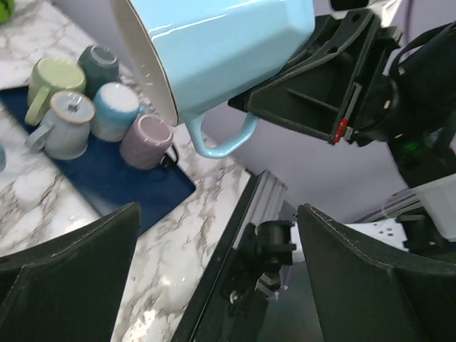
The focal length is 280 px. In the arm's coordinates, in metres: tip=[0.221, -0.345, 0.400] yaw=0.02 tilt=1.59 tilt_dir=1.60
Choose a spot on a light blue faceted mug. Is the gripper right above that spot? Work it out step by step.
Light blue faceted mug: at (200, 53)
Where the gripper would land: (72, 334)
Offset right in the image ≈ -0.039 m (measured in the arm's xy plane; from this camera angle, the point appears right of the landing spot)
Offset up in the image ≈ 0.060 m
Image right, in the arm's axes = (cos(yaw), sin(yaw)) = (cos(0.02), sin(0.02)) = (1.000, 0.020)
Image up, in the arm's axes = (-sin(yaw), cos(yaw)) = (-0.020, 1.000)
Move = offset right · image right + offset up · image up = -0.039 · (1.000, 0.020) + 0.060 · (-0.020, 1.000) = (-0.040, 0.059) m
Goal = tip + move = (0.221, -0.345) + (-0.040, 0.059) = (0.181, -0.286) m
Distance to move = √((-0.040)² + 0.059²) = 0.071 m
Lined up (within 0.02 m)? 0.071 ≥ 0.02, so no
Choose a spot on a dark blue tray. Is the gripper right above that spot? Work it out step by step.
Dark blue tray: at (108, 183)
Where the gripper would land: (72, 334)
Offset right in the image ≈ -0.024 m (measured in the arm's xy plane; from this camera angle, the point appears right of the landing spot)
Offset up in the image ≈ 0.253 m
Image right, in the arm's axes = (cos(yaw), sin(yaw)) = (cos(0.02), sin(0.02)) = (1.000, 0.020)
Image up, in the arm's axes = (-sin(yaw), cos(yaw)) = (-0.020, 1.000)
Move = offset right · image right + offset up · image up = -0.024 · (1.000, 0.020) + 0.253 · (-0.020, 1.000) = (-0.029, 0.253) m
Goal = tip + move = (0.221, -0.345) + (-0.029, 0.253) = (0.192, -0.092) m
Distance to move = √((-0.029)² + 0.253²) = 0.255 m
Lined up (within 0.02 m)? 0.255 ≥ 0.02, so no
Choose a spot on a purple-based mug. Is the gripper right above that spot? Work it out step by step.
Purple-based mug: at (147, 139)
Where the gripper would land: (72, 334)
Offset right in the image ≈ 0.007 m
Offset up in the image ≈ 0.314 m
Image right, in the arm's axes = (cos(yaw), sin(yaw)) = (cos(0.02), sin(0.02)) = (1.000, 0.020)
Image up, in the arm's axes = (-sin(yaw), cos(yaw)) = (-0.020, 1.000)
Move = offset right · image right + offset up · image up = 0.007 · (1.000, 0.020) + 0.314 · (-0.020, 1.000) = (0.001, 0.314) m
Goal = tip + move = (0.221, -0.345) + (0.001, 0.314) = (0.222, -0.031) m
Distance to move = √(0.001² + 0.314²) = 0.314 m
Lined up (within 0.02 m)? 0.314 ≥ 0.02, so no
